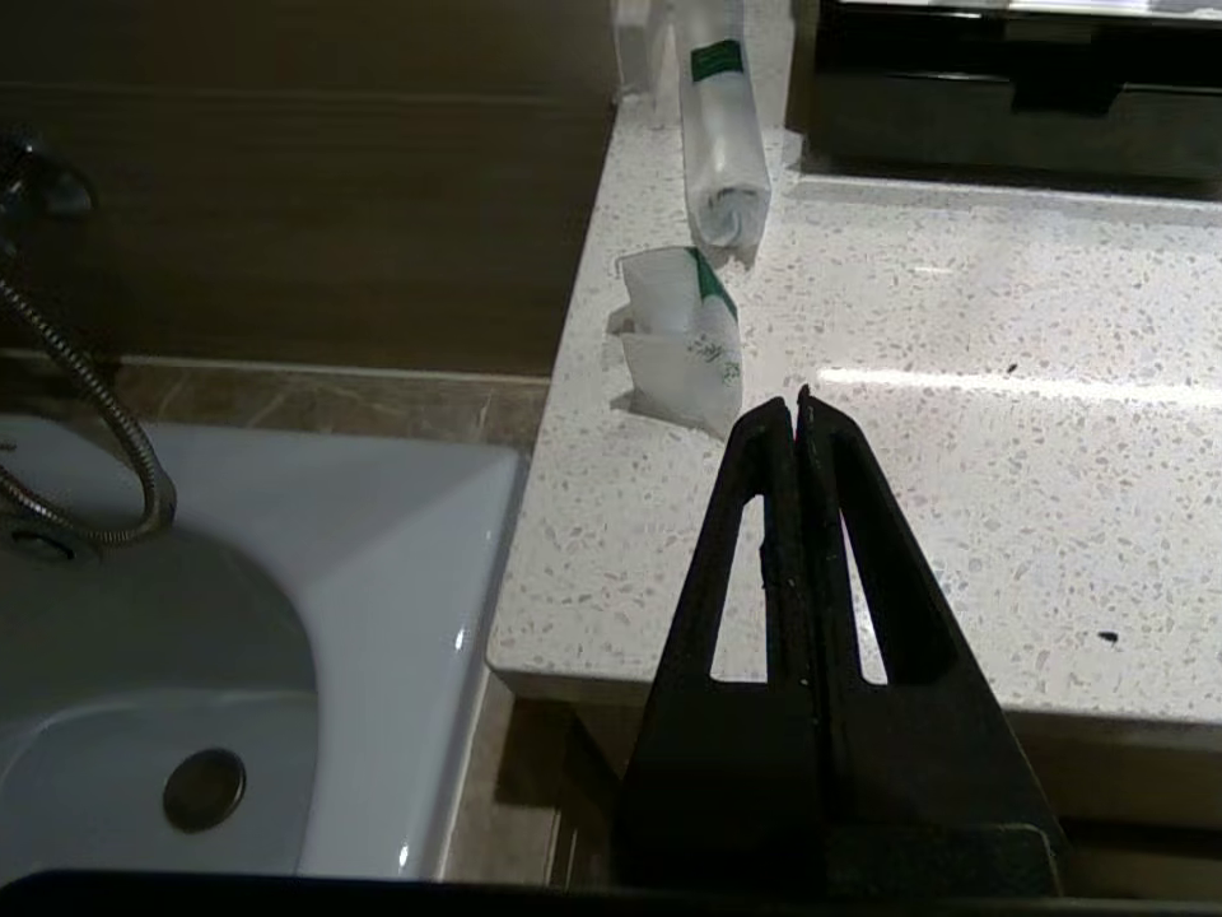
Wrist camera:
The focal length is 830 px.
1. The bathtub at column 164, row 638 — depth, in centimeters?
78.0
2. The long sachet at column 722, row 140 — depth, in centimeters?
40.3
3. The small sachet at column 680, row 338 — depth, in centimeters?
30.2
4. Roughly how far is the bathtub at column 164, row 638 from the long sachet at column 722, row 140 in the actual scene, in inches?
28.7
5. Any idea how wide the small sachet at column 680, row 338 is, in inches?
1.8
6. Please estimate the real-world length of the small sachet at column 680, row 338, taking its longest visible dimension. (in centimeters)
6.7
